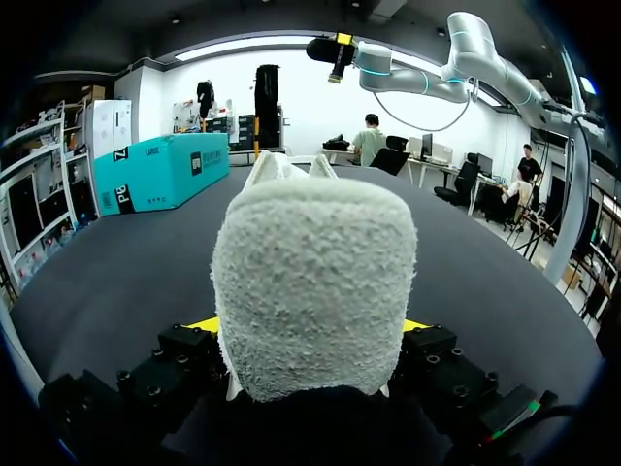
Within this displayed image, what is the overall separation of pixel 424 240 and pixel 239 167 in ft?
2.651

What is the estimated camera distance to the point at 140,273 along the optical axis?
17.7 cm

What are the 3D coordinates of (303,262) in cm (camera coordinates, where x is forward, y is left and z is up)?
(4.5, 0.1, -0.5)

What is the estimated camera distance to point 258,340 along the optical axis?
1.97 inches

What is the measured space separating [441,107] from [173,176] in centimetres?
418.6

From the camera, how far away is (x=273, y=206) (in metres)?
0.045

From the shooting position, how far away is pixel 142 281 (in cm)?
16.6

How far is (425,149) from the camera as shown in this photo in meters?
2.706

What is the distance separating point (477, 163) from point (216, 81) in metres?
4.259

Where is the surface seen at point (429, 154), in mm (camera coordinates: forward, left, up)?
(2575, -1853, 1280)

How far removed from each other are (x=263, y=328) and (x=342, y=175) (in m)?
0.701

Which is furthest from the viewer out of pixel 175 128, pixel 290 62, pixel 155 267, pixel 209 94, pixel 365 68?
pixel 175 128

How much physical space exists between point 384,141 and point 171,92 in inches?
139.67

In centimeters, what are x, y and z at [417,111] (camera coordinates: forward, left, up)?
(266.6, -187.2, 218.3)

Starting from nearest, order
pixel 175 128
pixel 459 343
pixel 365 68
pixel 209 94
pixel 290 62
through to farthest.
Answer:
pixel 459 343
pixel 365 68
pixel 209 94
pixel 290 62
pixel 175 128

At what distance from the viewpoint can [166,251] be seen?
221 millimetres

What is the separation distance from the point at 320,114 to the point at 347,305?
10.588ft

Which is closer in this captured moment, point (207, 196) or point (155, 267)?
point (155, 267)

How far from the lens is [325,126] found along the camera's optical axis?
276.0 centimetres

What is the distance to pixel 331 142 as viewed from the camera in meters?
2.533

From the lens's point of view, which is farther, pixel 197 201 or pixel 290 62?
pixel 290 62

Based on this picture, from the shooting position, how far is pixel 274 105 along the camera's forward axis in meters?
1.931

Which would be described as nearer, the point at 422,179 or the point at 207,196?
the point at 207,196
